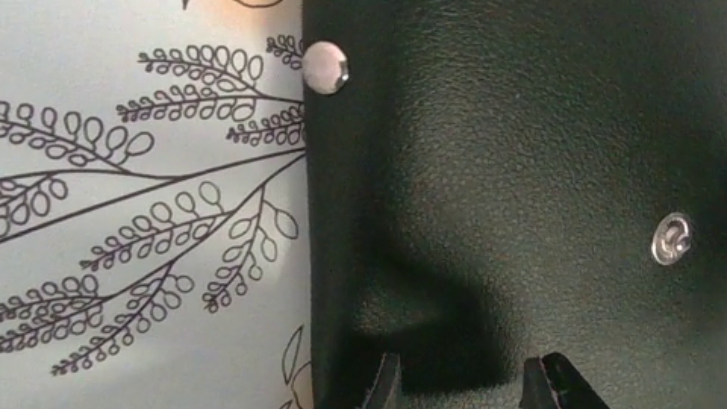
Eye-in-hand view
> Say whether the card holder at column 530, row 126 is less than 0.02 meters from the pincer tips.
no
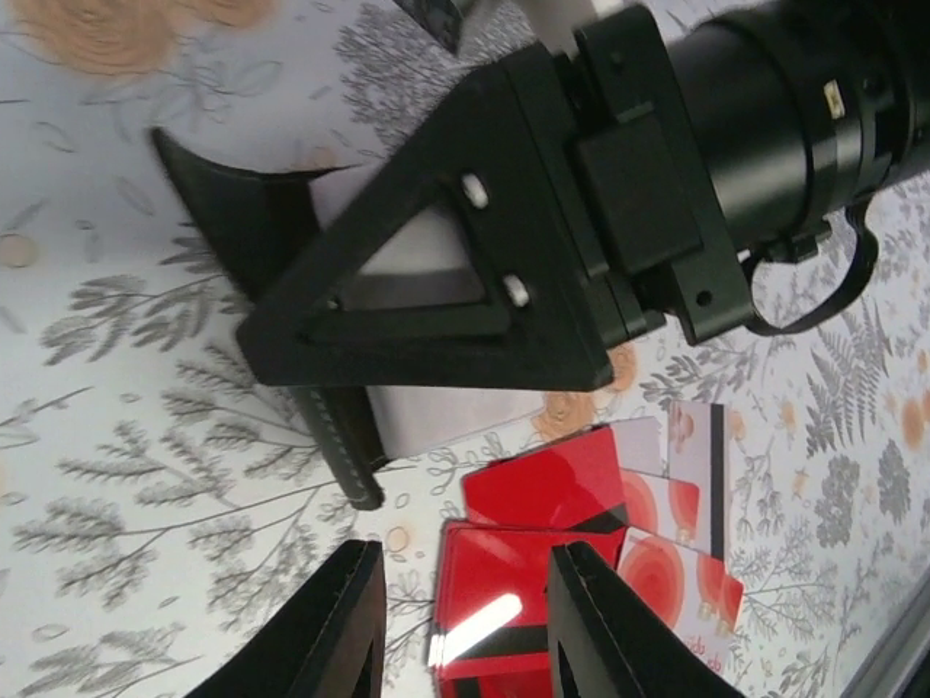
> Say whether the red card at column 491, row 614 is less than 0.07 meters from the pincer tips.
no
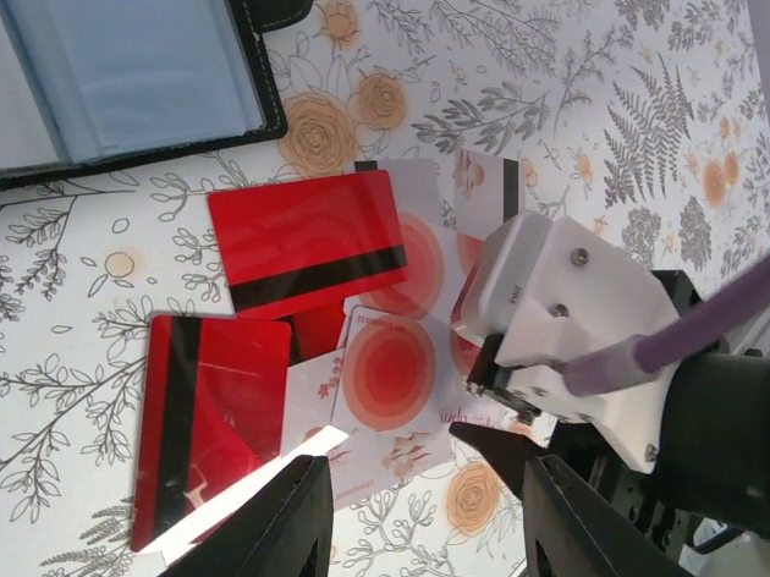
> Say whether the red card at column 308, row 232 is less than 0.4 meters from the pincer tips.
yes
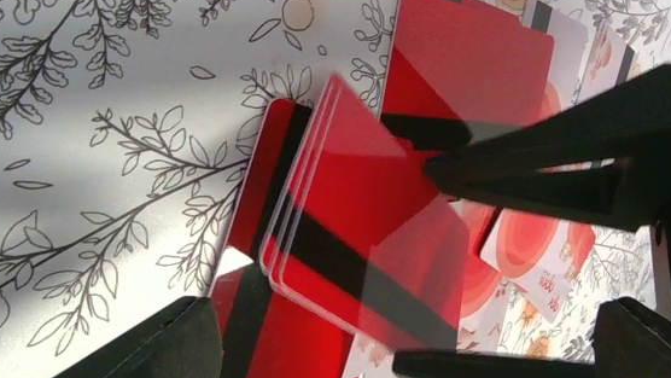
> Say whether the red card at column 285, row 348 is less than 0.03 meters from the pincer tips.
no
